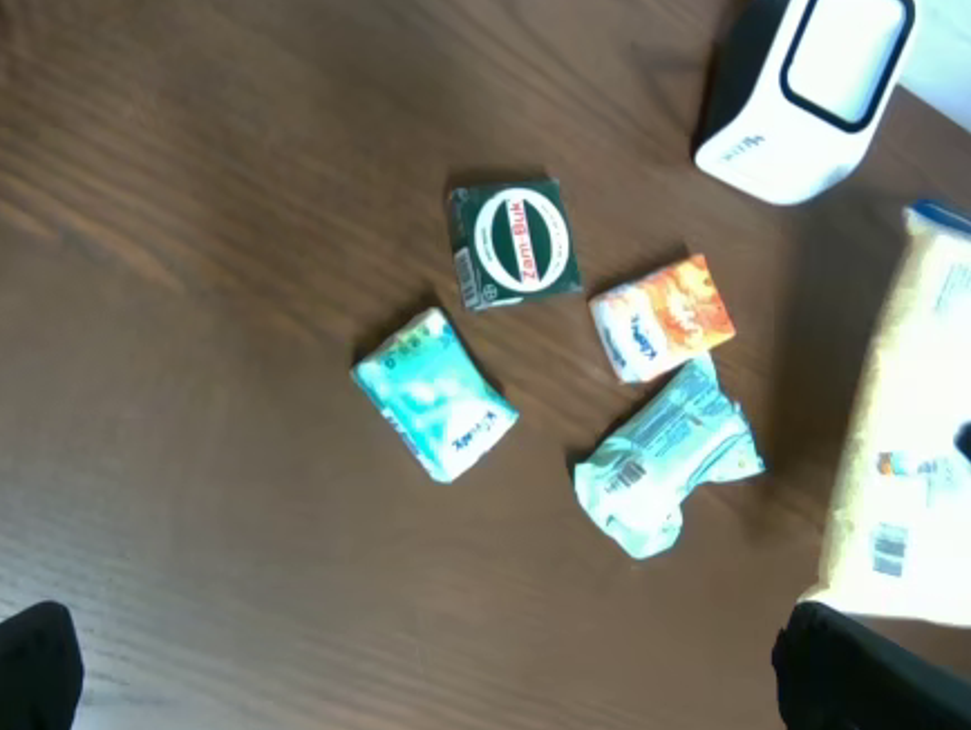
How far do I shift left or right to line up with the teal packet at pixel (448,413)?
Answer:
Right: 1.4 cm.
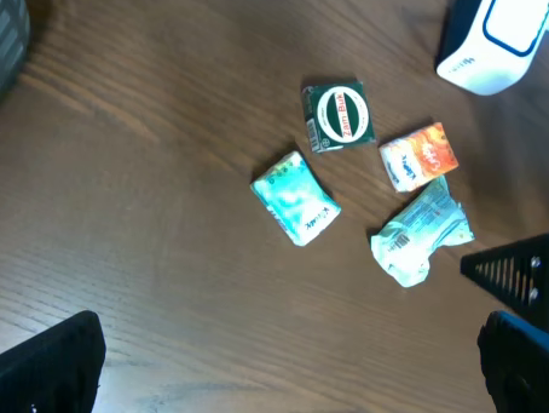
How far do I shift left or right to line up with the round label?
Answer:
Right: 5.4 cm.
